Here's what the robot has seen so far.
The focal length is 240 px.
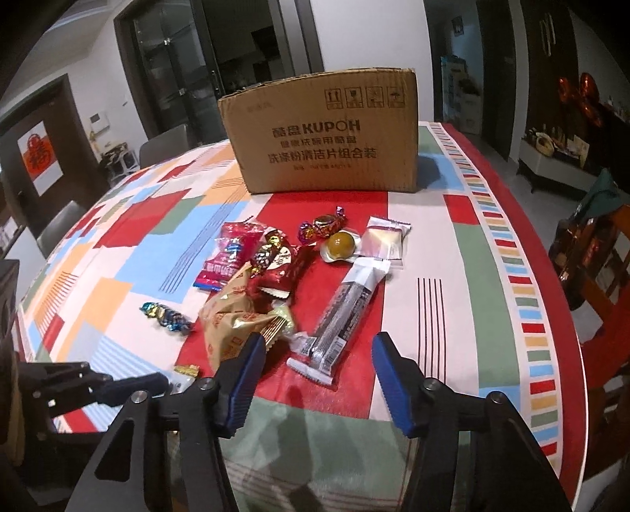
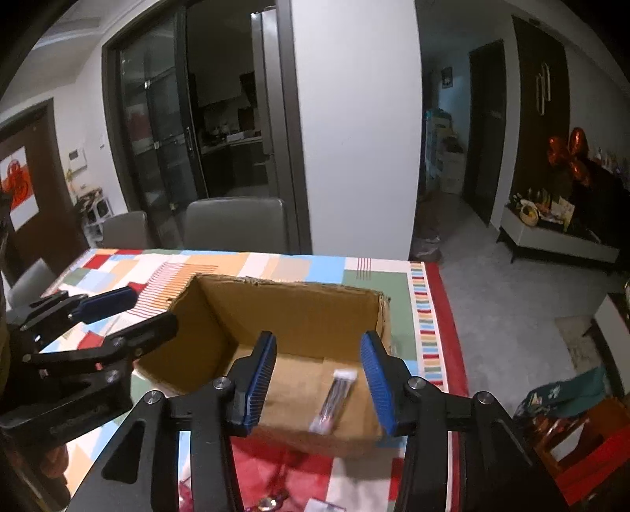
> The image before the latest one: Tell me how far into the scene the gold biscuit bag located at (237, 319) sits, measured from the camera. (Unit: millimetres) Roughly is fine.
146 millimeters
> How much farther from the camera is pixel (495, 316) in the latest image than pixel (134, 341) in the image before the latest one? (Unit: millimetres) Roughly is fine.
1046 millimeters
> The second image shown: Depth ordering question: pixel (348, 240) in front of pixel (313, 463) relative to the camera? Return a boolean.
false
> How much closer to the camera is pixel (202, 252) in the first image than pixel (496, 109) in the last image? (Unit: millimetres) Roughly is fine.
1312 millimeters
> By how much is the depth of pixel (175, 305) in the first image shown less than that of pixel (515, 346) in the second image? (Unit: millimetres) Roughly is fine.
818 millimeters
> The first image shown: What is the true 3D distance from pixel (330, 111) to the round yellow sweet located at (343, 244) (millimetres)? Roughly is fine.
149 millimeters
